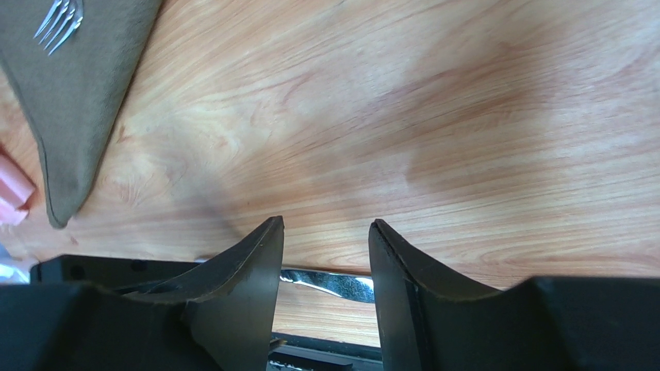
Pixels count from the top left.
The real-world distance between the fork tines at x=58, y=19 and the napkin at x=77, y=100 is approximately 6.4 cm.
The real-world distance between the knife at x=334, y=283 and pixel x=16, y=205 is approximately 42.1 cm.
The real-world distance between pixel x=583, y=35 and pixel x=390, y=174 is approximately 9.1 cm.
The real-world distance between pixel x=299, y=208 and pixel x=395, y=272 is approximately 12.5 cm.
The real-world distance between pixel x=399, y=146 and pixel x=485, y=209 is approximately 4.9 cm.
From the lens, the knife at x=334, y=283 is about 22.5 cm away.
The depth of the napkin at x=77, y=100 is 27.0 cm.
Between pixel x=399, y=146 and the fork tines at x=58, y=19, the more distant from the lens is the fork tines at x=58, y=19.
